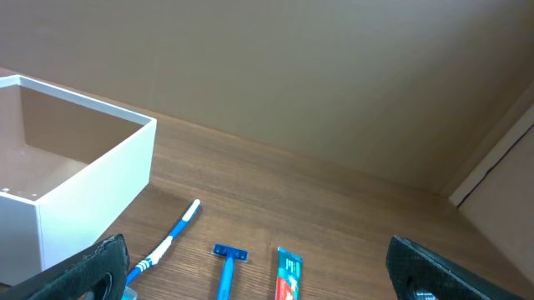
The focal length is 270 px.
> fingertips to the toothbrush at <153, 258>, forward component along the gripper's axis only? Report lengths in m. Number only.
0.131
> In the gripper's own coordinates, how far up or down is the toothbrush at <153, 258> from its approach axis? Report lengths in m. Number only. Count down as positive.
+0.144
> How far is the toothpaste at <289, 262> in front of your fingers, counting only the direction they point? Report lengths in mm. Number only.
169
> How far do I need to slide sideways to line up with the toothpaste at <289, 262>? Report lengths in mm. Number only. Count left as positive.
-30
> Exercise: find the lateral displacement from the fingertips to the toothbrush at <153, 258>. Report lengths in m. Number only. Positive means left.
+0.114
